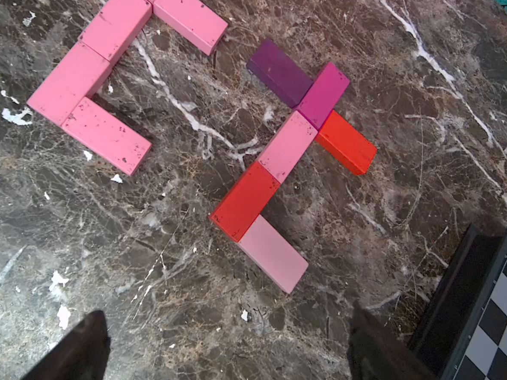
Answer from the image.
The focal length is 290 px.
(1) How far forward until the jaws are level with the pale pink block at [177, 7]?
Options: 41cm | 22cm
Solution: 22cm
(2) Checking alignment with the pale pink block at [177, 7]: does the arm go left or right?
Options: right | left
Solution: left
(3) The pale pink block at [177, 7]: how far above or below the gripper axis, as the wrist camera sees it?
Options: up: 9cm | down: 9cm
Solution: up: 9cm
